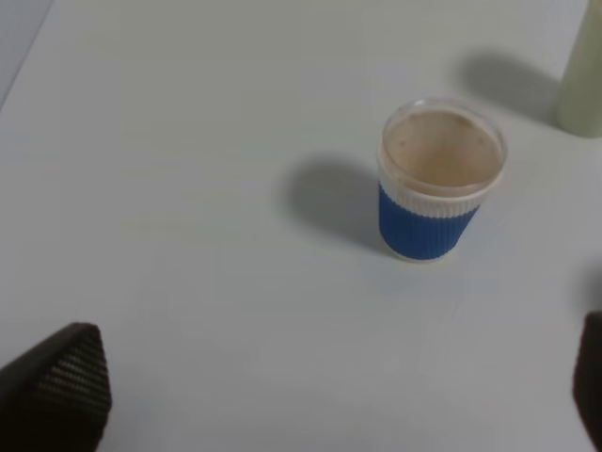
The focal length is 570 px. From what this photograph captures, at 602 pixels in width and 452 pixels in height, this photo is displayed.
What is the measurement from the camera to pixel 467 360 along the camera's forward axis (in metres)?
0.356

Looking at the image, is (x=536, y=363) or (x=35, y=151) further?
(x=35, y=151)

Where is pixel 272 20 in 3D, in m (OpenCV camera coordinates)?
(-0.029, -0.205, 0.583)

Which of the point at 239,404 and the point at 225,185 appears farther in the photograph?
the point at 225,185

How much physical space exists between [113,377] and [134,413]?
2.8cm

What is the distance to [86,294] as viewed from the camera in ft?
1.285

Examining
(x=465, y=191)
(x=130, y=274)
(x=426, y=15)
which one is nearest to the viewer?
(x=465, y=191)

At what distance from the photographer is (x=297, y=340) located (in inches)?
14.44

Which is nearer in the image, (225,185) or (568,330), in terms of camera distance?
(568,330)

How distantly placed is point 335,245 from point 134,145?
0.640 feet

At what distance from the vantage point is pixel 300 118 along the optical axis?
1.635ft

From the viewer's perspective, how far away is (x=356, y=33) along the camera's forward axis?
56.7 cm

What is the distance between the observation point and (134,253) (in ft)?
1.352

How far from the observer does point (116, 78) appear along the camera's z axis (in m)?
0.535

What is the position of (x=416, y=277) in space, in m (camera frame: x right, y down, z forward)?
(0.080, 0.038, 0.396)

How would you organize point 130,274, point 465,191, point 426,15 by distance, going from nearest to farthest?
point 465,191 → point 130,274 → point 426,15

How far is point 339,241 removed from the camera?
0.416 metres

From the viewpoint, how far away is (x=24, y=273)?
15.89 inches

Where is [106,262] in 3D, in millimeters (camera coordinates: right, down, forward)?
(-137, 28, 408)

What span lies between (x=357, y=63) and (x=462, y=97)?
10.2 centimetres

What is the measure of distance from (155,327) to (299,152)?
186 mm

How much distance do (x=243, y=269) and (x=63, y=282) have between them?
12.4 cm

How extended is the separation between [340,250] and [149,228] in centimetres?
14.3
